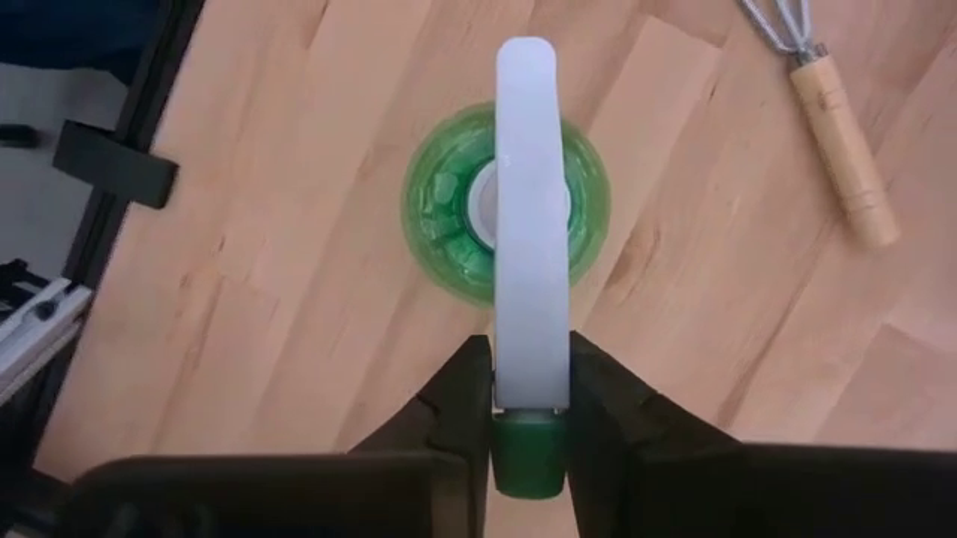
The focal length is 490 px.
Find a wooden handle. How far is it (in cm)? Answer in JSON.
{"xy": [842, 142], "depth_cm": 22.2}
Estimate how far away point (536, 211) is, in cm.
10.1
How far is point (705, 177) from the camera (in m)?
0.24
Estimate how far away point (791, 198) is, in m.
0.24
